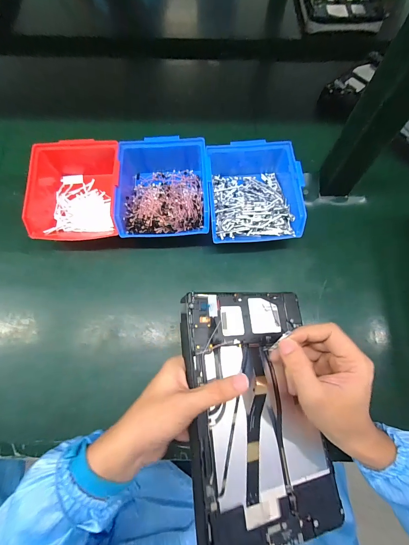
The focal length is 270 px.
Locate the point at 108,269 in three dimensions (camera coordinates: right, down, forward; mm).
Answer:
(-138, -5, 390)

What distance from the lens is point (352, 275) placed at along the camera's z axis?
390 millimetres

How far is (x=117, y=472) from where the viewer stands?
243mm

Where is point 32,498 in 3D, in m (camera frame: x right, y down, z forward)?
(-0.151, 0.199, 0.239)

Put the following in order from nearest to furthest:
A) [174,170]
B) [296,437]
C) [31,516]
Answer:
[31,516] → [296,437] → [174,170]

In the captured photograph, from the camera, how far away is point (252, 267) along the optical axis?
0.394 meters

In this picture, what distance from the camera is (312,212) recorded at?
0.403m

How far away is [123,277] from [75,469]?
0.724 feet

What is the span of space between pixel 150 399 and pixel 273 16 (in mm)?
1060

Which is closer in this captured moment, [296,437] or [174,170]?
[296,437]

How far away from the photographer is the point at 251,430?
10.67 inches

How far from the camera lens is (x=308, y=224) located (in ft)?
1.316

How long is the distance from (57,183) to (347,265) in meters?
0.460

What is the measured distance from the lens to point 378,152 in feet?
1.105

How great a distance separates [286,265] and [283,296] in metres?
0.070

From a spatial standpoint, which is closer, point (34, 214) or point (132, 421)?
point (132, 421)

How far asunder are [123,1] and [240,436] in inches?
53.27

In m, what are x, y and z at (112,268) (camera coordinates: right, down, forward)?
(-0.132, -0.006, 0.390)

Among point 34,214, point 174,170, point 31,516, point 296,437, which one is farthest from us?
point 174,170

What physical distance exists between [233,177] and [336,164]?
0.484ft

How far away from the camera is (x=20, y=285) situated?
37.7 centimetres

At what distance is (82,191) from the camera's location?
421 millimetres

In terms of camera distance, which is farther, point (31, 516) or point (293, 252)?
point (293, 252)
